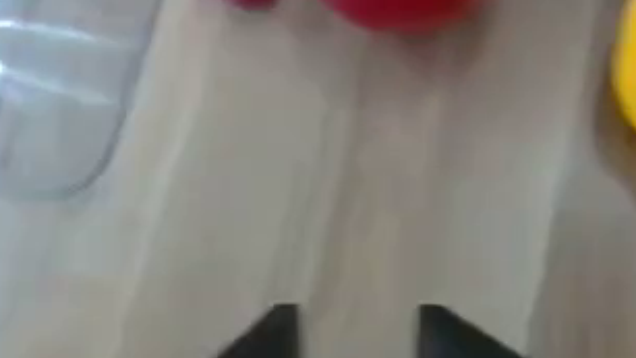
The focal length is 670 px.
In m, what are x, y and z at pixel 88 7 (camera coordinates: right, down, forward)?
(-0.095, -0.070, 0.278)

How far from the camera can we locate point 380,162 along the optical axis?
9.01 inches

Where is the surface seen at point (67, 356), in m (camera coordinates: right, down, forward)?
(-0.089, 0.063, 0.232)

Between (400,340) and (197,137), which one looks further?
(197,137)

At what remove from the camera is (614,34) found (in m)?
0.224

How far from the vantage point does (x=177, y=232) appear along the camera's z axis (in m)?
0.237

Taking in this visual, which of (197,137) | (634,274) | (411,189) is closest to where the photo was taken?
(634,274)

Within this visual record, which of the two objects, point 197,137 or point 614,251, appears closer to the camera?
point 614,251

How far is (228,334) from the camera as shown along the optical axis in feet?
0.727

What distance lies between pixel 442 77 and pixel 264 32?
0.228 ft

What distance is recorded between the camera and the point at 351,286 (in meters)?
0.217

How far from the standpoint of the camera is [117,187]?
0.249 m

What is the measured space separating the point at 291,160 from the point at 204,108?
0.041 meters

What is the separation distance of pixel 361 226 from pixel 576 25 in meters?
0.098

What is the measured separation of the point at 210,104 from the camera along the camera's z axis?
0.824 ft

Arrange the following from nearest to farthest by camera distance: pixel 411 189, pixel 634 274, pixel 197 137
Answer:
pixel 634 274 < pixel 411 189 < pixel 197 137

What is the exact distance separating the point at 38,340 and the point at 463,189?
159 millimetres

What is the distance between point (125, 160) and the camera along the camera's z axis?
252 millimetres

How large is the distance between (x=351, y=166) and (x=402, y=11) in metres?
0.055

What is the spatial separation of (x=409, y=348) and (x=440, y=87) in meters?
0.089

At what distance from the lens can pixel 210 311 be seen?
22.6 cm

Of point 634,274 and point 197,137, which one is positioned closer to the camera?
point 634,274

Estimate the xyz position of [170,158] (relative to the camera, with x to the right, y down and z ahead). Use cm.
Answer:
(-5.4, -0.7, 24.7)
